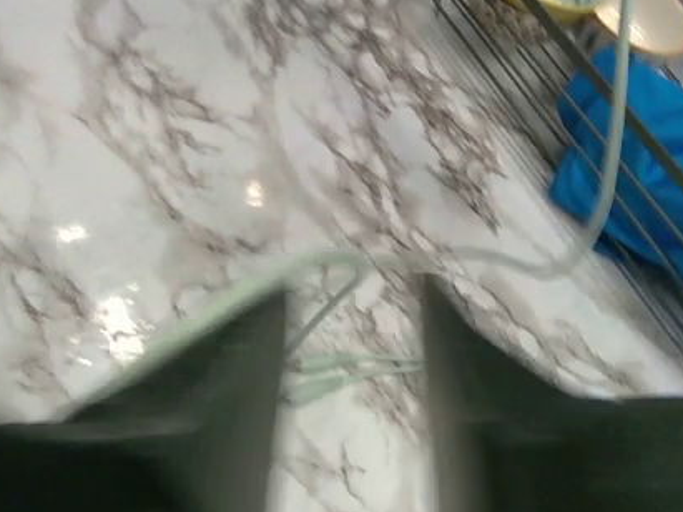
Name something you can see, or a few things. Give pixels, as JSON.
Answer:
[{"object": "loose cable", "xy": [620, 100]}]

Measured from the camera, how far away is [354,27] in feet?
1.760

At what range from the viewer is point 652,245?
17.48 inches

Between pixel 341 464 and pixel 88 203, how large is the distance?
211mm

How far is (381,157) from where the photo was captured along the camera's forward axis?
0.478 metres

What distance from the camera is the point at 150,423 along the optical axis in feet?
0.240

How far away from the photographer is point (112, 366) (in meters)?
0.357

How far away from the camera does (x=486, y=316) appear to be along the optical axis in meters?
0.438

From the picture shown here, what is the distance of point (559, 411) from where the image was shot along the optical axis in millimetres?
75

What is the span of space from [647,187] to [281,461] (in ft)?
0.978

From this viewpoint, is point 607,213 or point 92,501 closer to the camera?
point 92,501

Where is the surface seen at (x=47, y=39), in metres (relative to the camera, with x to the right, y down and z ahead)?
(-0.200, -0.148, 0.444)

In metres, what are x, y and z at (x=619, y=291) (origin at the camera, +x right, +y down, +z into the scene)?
(0.209, 0.027, 0.482)

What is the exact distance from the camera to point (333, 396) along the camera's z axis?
0.383 metres

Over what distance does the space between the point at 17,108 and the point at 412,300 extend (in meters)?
0.278

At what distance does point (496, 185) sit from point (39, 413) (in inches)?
13.37

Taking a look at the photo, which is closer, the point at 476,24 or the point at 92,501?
the point at 92,501

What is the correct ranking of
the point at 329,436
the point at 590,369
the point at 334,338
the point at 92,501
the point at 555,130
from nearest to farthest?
the point at 92,501
the point at 329,436
the point at 334,338
the point at 590,369
the point at 555,130
